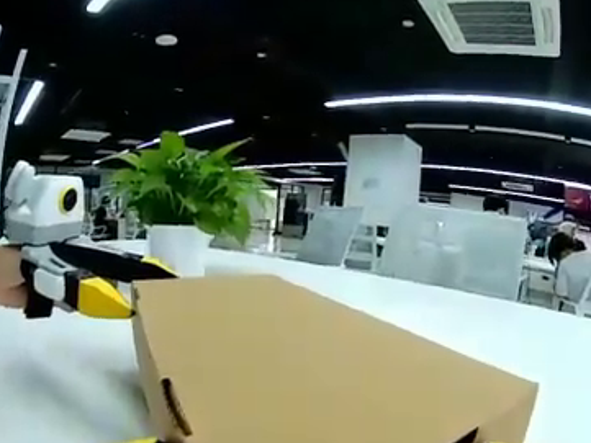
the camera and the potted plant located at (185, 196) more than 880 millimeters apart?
Nope.
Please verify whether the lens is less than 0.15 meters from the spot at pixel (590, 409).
Nope.
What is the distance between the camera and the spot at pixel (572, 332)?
Around 51.0 centimeters.
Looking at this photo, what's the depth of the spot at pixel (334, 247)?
191.2 centimeters, roughly.
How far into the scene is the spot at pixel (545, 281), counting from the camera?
I'd say 216.0 centimeters.
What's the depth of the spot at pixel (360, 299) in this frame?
Close to 69.5 centimeters.
